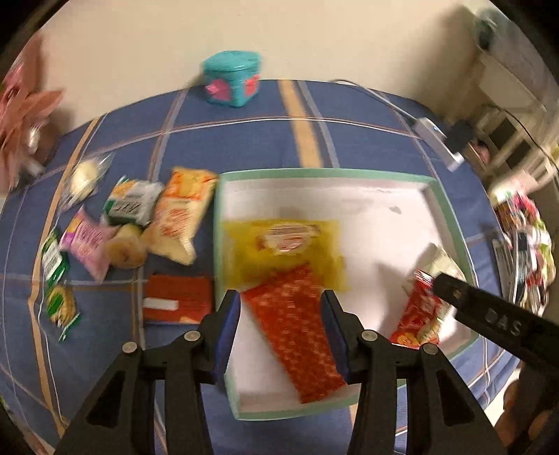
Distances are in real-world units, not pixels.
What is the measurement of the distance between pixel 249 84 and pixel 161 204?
23.8cm

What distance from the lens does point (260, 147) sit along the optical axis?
260 mm

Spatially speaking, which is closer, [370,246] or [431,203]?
[370,246]

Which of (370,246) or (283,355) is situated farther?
(370,246)

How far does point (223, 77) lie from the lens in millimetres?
245

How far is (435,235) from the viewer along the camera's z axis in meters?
0.23

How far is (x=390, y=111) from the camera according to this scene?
1.123ft

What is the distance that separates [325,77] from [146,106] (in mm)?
372

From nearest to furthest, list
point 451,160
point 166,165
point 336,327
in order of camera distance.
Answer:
1. point 336,327
2. point 166,165
3. point 451,160

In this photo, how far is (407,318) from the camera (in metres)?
0.18

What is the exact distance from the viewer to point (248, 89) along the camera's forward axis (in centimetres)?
28.3

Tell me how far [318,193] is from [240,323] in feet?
0.52

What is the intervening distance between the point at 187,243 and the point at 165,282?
4.0 centimetres

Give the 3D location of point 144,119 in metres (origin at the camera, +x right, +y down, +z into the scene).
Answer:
(-0.237, -0.213, 0.281)

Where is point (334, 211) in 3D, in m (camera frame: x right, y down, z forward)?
(0.061, -0.032, 0.231)

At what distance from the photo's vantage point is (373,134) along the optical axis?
296 mm

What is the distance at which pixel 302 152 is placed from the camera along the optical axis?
0.858 ft
